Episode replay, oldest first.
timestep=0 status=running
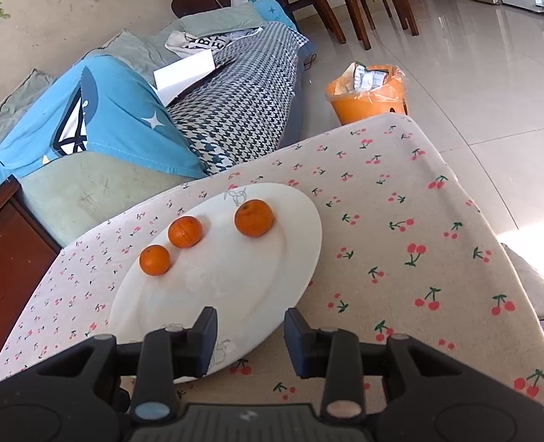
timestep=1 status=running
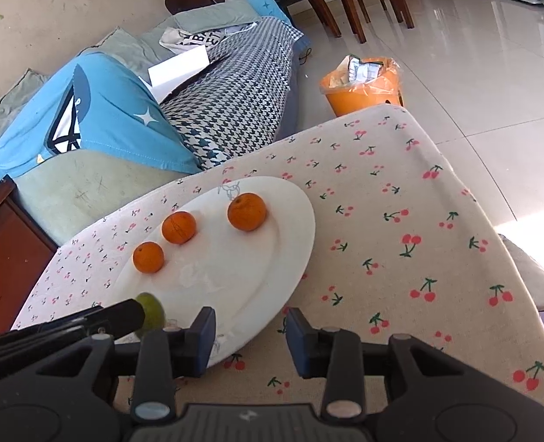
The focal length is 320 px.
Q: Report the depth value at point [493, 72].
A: 92.6 centimetres
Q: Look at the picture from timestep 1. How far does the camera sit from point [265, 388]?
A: 16.2 centimetres
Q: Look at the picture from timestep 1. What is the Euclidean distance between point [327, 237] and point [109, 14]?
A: 178.0 centimetres
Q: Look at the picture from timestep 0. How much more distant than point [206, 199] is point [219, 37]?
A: 115.7 centimetres
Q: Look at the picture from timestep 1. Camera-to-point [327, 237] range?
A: 22.9 centimetres
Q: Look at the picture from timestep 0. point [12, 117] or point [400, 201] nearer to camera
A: point [400, 201]
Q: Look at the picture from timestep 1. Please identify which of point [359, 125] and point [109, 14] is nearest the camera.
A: point [359, 125]
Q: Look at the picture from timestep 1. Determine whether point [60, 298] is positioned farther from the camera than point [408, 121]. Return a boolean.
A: true
